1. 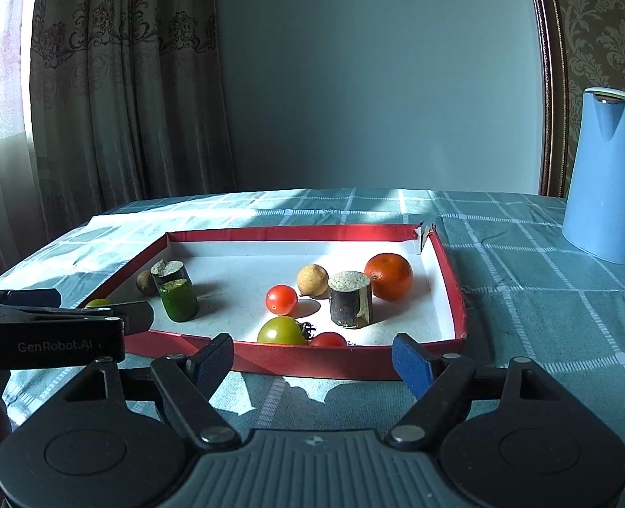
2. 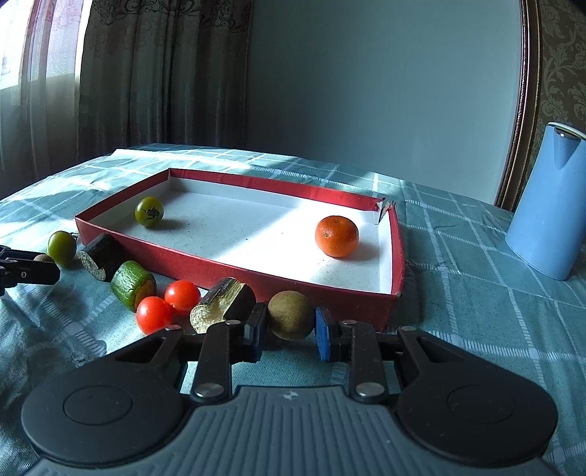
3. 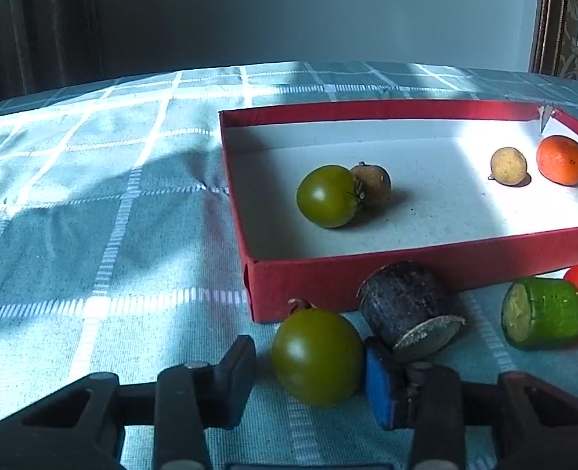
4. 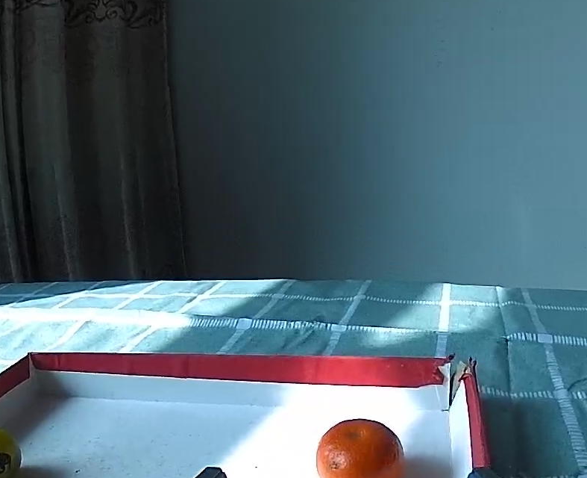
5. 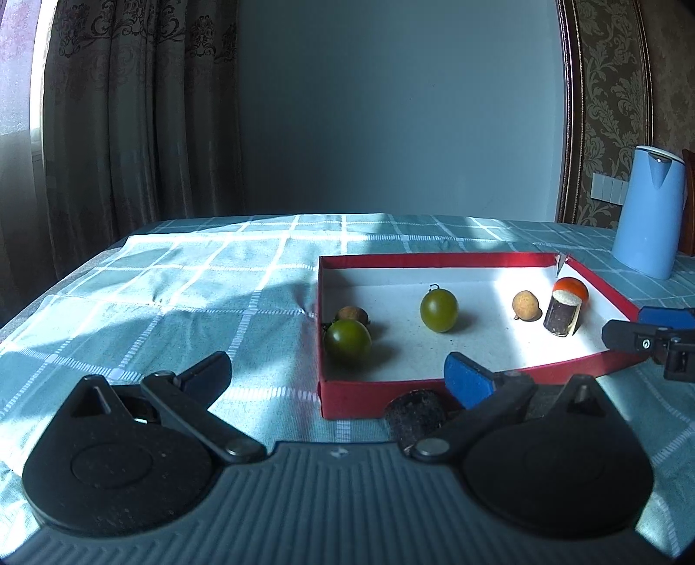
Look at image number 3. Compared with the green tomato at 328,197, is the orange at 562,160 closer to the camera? no
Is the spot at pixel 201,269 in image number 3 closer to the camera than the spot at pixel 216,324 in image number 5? yes
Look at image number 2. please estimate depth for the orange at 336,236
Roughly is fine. about 0.25m
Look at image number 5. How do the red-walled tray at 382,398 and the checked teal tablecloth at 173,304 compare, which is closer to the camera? the red-walled tray
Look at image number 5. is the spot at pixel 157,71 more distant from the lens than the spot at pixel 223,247 yes
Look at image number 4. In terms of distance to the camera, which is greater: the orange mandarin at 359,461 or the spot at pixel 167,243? the spot at pixel 167,243
